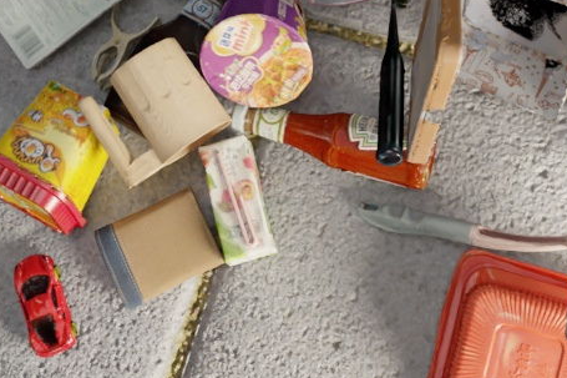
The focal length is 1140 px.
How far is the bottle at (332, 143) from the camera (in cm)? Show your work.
Opposite edges: (230, 110), (433, 164)
Physical size ≈ 21.1 cm
Size in pixels = √((433 - 230)² + (164 - 110)²) = 210 px
Distance = focal length × physical size / size in pixels = 1140 × 21.1 / 210 = 114.5 cm
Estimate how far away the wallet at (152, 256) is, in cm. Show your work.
Opposite edges: (110, 271), (207, 225)
Physical size ≈ 11.1 cm
Size in pixels = √((207 - 110)² + (271 - 225)²) = 107 px
Distance = focal length × physical size / size in pixels = 1140 × 11.1 / 107 = 118.3 cm
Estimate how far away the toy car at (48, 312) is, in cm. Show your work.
Opposite edges: (31, 255), (57, 354)
Physical size ≈ 10.7 cm
Size in pixels = √((57 - 31)² + (354 - 255)²) = 102 px
Distance = focal length × physical size / size in pixels = 1140 × 10.7 / 102 = 119.6 cm
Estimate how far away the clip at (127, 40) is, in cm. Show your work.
Opposite edges: (156, 17), (99, 89)
Physical size ≈ 10.0 cm
Size in pixels = √((156 - 99)² + (89 - 17)²) = 92 px
Distance = focal length × physical size / size in pixels = 1140 × 10.0 / 92 = 123.9 cm
